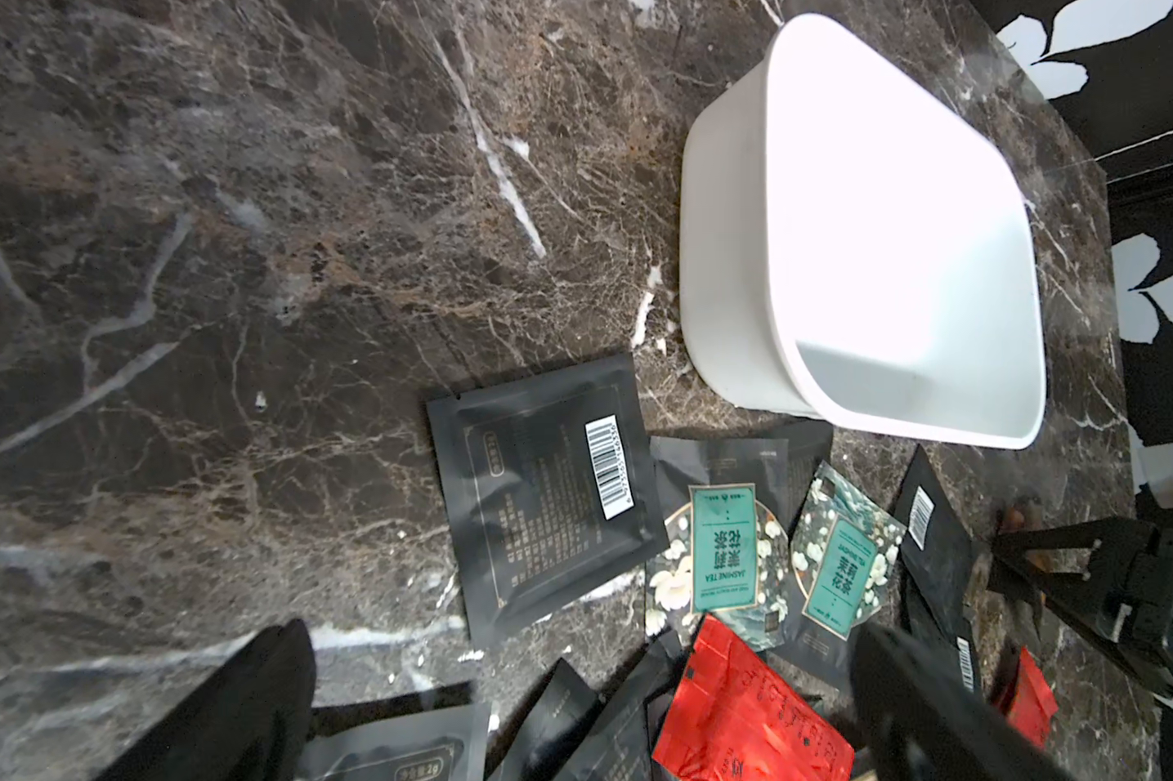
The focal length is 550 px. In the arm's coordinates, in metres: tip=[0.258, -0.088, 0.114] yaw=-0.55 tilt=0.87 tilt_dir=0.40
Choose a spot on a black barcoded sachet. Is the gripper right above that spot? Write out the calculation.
Black barcoded sachet: at (547, 495)
Where the gripper would land: (419, 567)
Gap right in the image: about 0.043 m
Gap up in the image: about 0.019 m
Image right, in the arm's axes = (cos(yaw), sin(yaw)) = (cos(-0.55), sin(-0.55)) = (0.853, -0.523)
Image up, in the arm's axes = (-sin(yaw), cos(yaw)) = (0.523, 0.853)
Move = gap right * image right + gap up * image up = 0.043 * (0.853, -0.523) + 0.019 * (0.523, 0.853) = (0.047, -0.006) m
Target = tip + move = (0.258, -0.088) + (0.047, -0.006) = (0.305, -0.094) m
Distance to move = sqrt(0.047^2 + (-0.006)^2) = 0.047 m
Lined up (within 0.02 m)? 0.047 >= 0.02, so no
